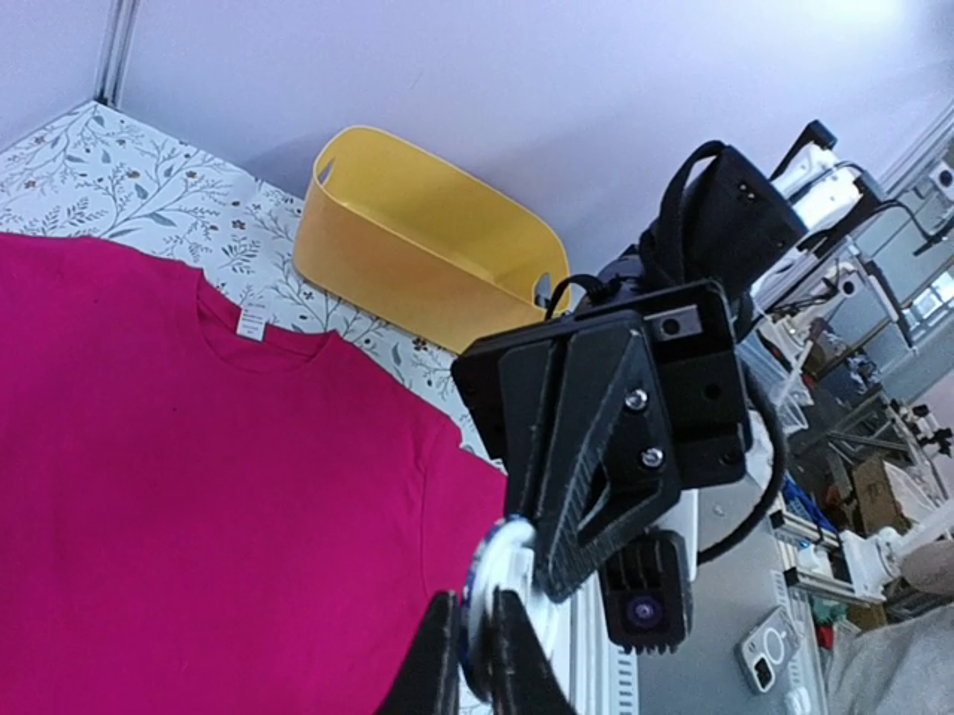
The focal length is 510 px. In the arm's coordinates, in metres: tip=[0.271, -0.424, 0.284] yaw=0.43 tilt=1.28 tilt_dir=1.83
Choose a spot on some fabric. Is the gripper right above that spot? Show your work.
Fabric: pixel (236, 520)
Spot straight below the gripper: (259, 689)
Gap right in the image ≈ -0.040 m
Gap up in the image ≈ 0.117 m
Image right, in the arm's axes = (cos(yaw), sin(yaw)) = (cos(0.43), sin(0.43)) = (0.909, 0.417)
Image up, in the arm's axes = (-sin(yaw), cos(yaw)) = (-0.417, 0.909)
Move = gap right · image right + gap up · image up = -0.040 · (0.909, 0.417) + 0.117 · (-0.417, 0.909) = (-0.085, 0.090) m
Target = tip + move = (0.271, -0.424) + (-0.085, 0.090) = (0.186, -0.334) m
Length of the move = √((-0.085)² + 0.090²) = 0.124 m
Lined up (within 0.02 m)? 0.124 ≥ 0.02, so no
